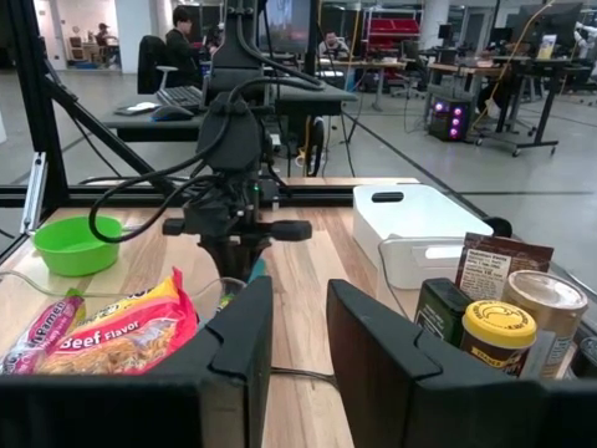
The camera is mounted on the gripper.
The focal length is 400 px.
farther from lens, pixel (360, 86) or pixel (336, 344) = pixel (360, 86)
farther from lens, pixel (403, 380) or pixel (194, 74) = pixel (194, 74)
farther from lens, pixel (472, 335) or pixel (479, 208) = pixel (479, 208)
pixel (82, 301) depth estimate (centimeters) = 34.8
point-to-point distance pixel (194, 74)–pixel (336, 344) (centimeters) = 334.5
